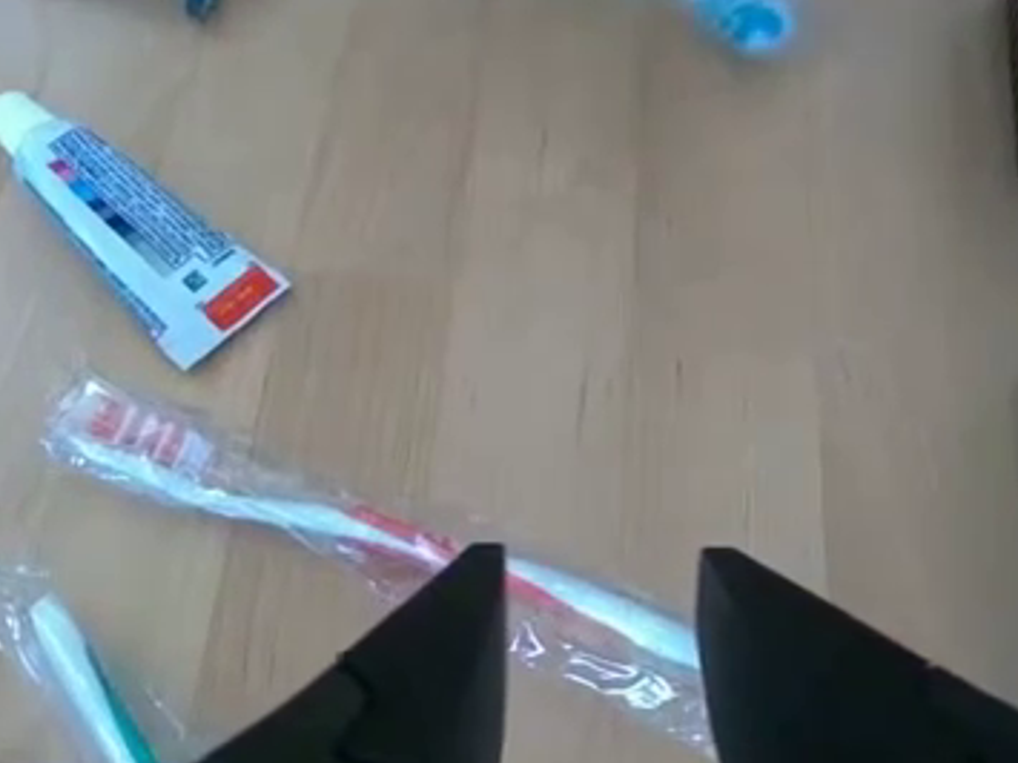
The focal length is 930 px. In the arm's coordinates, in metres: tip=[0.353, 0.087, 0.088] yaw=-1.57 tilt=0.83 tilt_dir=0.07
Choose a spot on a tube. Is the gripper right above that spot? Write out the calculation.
Tube: pixel (193, 285)
Spot straight below the gripper: (609, 728)
Error right in the image ≈ -0.106 m
Error up in the image ≈ 0.112 m
Image right, in the arm's axes = (cos(yaw), sin(yaw)) = (cos(-1.57), sin(-1.57)) = (0.001, -1.000)
Image up, in the arm's axes = (-sin(yaw), cos(yaw)) = (1.000, 0.001)
Move = error right × image right + error up × image up = -0.106 × (0.001, -1.000) + 0.112 × (1.000, 0.001) = (0.112, 0.106) m
New position = tip + move = (0.353, 0.087) + (0.112, 0.106) = (0.465, 0.193) m
Length of the move = √(0.112² + 0.106²) = 0.154 m
Lined up (within 0.02 m)? 0.154 ≥ 0.02, so no
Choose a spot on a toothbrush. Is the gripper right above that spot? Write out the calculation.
Toothbrush: pixel (741, 12)
Spot straight below the gripper: (609, 728)
Error right in the image ≈ 0.048 m
Error up in the image ≈ 0.211 m
Image right, in the arm's axes = (cos(yaw), sin(yaw)) = (cos(-1.57), sin(-1.57)) = (0.001, -1.000)
Image up, in the arm's axes = (-sin(yaw), cos(yaw)) = (1.000, 0.001)
Move = error right × image right + error up × image up = 0.048 × (0.001, -1.000) + 0.211 × (1.000, 0.001) = (0.211, -0.048) m
New position = tip + move = (0.353, 0.087) + (0.211, -0.048) = (0.564, 0.039) m
Length of the move = √(0.211² + (-0.048)²) = 0.216 m
Lined up (within 0.02 m)? 0.216 ≥ 0.02, so no
